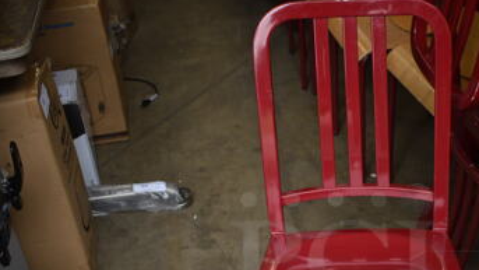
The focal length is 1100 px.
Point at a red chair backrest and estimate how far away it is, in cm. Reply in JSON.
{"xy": [355, 105], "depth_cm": 196.4}
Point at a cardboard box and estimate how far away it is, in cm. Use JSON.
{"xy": [42, 175], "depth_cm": 245.0}
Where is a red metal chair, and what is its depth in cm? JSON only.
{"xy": [360, 267], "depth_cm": 199.0}
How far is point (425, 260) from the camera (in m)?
2.00
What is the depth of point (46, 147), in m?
2.42
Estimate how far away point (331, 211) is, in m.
2.94
